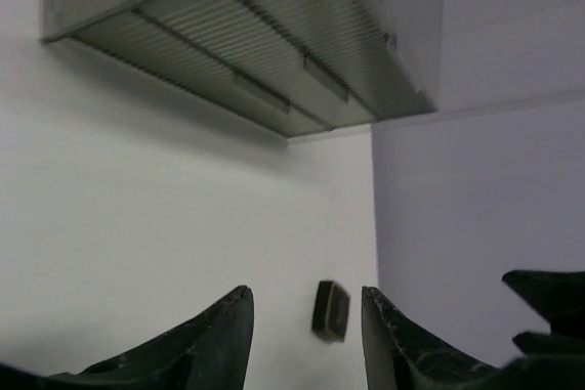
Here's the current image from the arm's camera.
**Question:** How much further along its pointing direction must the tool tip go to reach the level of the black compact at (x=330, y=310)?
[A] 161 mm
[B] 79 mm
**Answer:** A

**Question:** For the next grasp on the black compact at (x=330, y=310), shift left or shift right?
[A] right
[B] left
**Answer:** A

